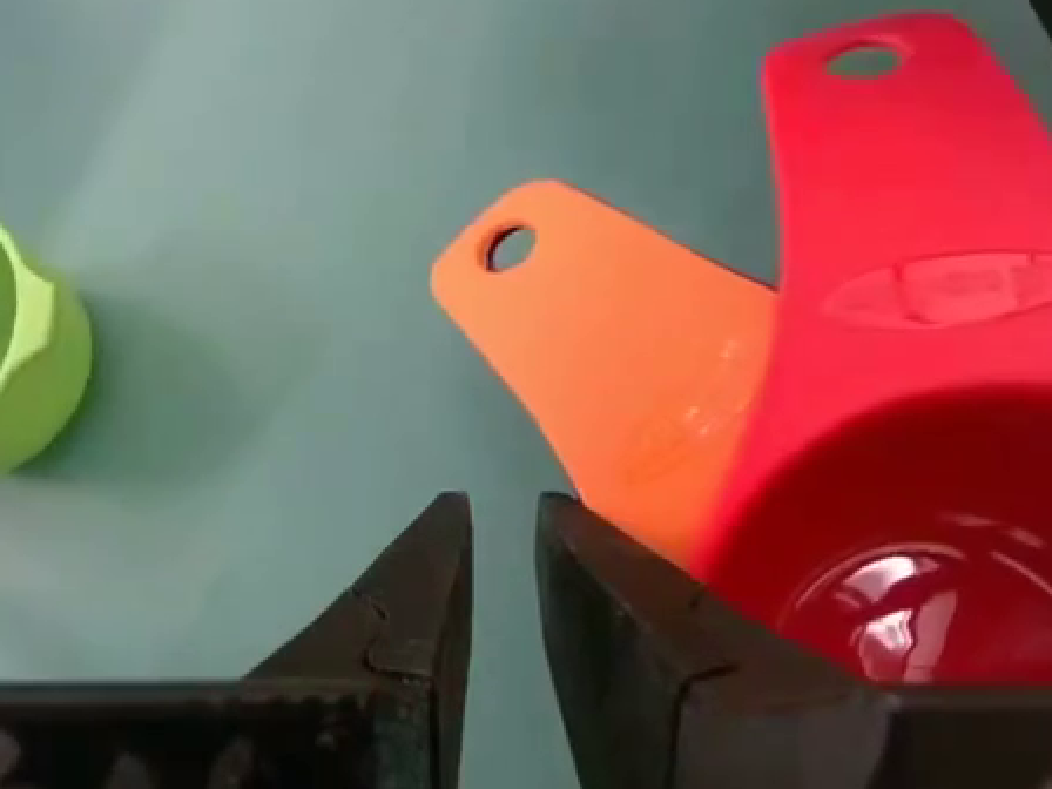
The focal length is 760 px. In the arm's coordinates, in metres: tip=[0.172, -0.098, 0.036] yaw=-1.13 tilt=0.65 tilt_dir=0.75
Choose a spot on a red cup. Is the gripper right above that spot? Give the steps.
Red cup: pixel (945, 435)
Where the gripper would land: (540, 546)
Gap right in the picture ≈ 0.056 m
Gap up in the picture ≈ 0.009 m
Picture right, in the arm's axes = (cos(yaw), sin(yaw)) = (cos(-1.13), sin(-1.13)) = (0.427, -0.904)
Picture up, in the arm's axes = (-sin(yaw), cos(yaw)) = (0.904, 0.427)
Move = gap right × picture right + gap up × picture up = 0.056 × (0.427, -0.904) + 0.009 × (0.904, 0.427) = (0.032, -0.047) m
Target = tip + move = (0.172, -0.098) + (0.032, -0.047) = (0.204, -0.145) m
Distance to move = √(0.032² + (-0.047)²) = 0.057 m
Lined up (within 0.02 m)? 0.057 ≥ 0.02, so no
